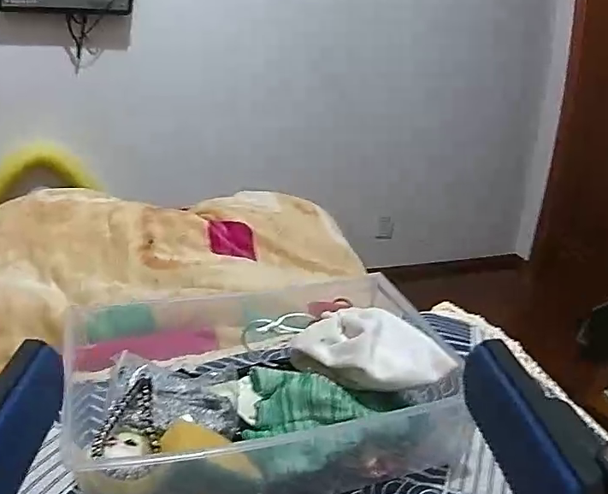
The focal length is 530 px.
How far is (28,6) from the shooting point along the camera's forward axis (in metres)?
1.19

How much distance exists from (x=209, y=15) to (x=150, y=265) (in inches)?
40.38

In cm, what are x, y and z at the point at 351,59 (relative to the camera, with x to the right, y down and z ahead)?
(17.4, -65.4, 175.6)

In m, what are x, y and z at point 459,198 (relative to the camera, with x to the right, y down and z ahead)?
(0.683, -0.203, 2.226)

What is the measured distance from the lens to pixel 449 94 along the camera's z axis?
1993 mm

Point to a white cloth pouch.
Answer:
(374, 349)

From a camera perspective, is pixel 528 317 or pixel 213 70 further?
pixel 528 317

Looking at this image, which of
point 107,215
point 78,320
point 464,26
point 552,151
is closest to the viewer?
point 78,320

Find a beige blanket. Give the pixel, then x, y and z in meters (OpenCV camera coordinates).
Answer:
(137,238), at (-0.270, -0.012, 0.824)

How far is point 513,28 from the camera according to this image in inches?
79.41

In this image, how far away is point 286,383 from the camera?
339 mm

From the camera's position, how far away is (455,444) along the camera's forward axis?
33.5cm

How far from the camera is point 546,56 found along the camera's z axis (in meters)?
2.16

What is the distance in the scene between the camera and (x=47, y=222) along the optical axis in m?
0.79

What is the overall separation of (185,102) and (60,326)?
108.0 cm

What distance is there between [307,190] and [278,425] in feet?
5.23

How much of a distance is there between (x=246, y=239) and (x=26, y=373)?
80.5 centimetres

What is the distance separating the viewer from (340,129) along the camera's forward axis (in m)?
1.84

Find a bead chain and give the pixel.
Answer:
(127, 444)

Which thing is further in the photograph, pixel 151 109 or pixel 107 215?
pixel 151 109
